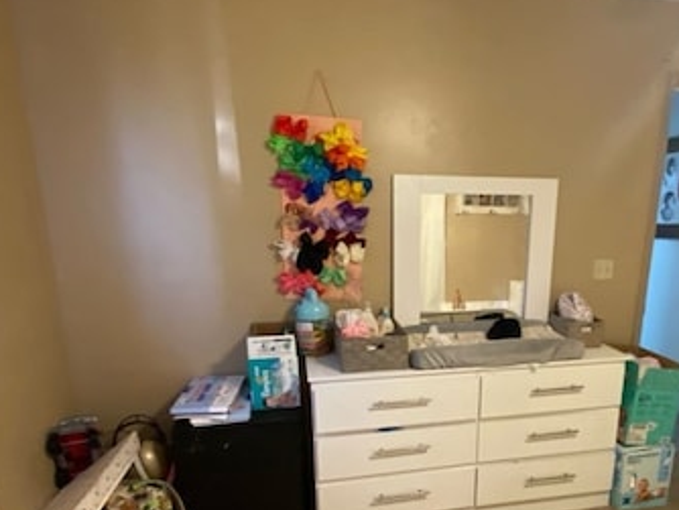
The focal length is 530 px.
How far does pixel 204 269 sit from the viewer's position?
248cm

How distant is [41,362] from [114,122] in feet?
3.22

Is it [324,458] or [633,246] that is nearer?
[324,458]

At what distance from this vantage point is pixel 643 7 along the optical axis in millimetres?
2502

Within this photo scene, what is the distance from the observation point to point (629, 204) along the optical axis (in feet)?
8.49

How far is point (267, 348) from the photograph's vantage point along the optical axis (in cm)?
214

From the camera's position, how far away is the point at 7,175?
2153 mm

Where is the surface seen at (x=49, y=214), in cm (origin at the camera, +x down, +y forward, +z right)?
(-13, 241, -112)

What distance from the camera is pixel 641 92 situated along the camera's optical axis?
8.33 ft

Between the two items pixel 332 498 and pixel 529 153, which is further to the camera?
pixel 529 153

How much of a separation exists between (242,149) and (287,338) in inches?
32.7

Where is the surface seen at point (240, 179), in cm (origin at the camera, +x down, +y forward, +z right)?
(-29, 245, -39)

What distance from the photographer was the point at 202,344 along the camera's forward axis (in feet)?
8.21

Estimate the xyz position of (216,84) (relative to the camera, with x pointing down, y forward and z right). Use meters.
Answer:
(-0.66, 2.41, -0.46)

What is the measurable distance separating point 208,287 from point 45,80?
0.95 meters

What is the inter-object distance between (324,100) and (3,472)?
182cm

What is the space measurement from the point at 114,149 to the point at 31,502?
138cm

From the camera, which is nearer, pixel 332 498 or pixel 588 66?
pixel 332 498

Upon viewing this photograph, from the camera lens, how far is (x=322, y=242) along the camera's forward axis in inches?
96.6

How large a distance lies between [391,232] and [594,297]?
3.77ft

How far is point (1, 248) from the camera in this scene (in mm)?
2052
